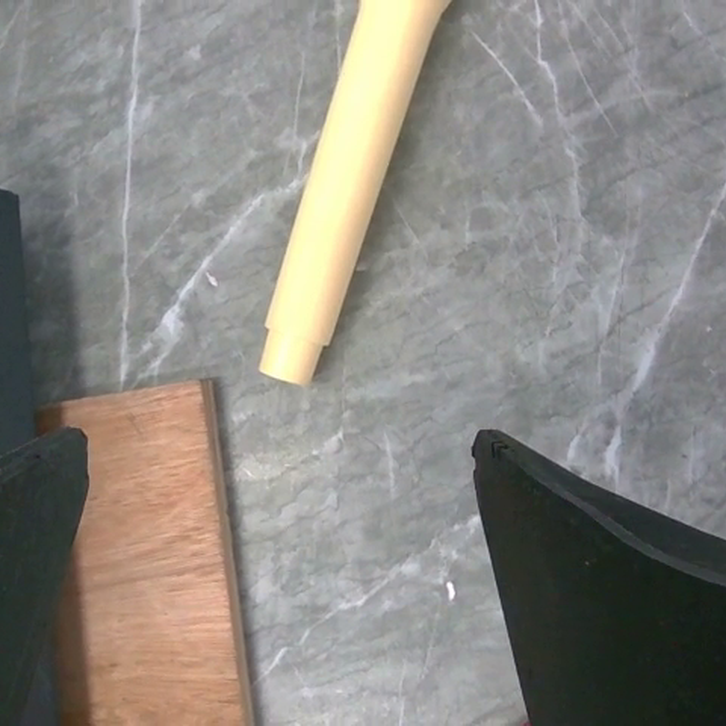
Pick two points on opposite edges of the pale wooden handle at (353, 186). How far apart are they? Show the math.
True span ≈ 3.3 cm
Edge pixels: (310, 171), (379, 195)
Span in pixels = √((379 - 310)² + (195 - 171)²) = 73 px
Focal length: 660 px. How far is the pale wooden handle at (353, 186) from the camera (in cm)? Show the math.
Distance = focal length × true span / span in pixels = 660 × 3.3 / 73 = 29.8 cm
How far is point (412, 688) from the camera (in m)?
0.293
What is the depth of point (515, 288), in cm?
29.4
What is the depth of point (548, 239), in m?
0.292
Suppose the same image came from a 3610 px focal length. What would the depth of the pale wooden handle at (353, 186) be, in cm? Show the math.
Distance = focal length × true span / span in pixels = 3610 × 3.3 / 73 = 163.2 cm
